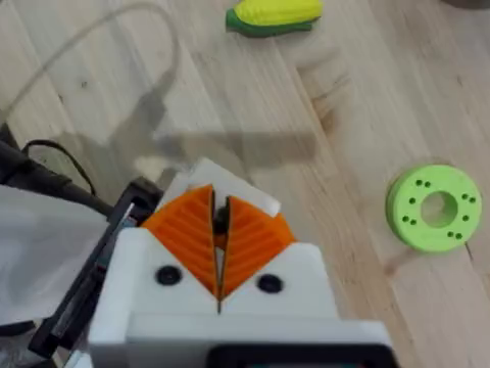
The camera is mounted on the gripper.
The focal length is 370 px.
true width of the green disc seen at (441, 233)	9.1 centimeters.
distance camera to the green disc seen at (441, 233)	37.2 centimeters.
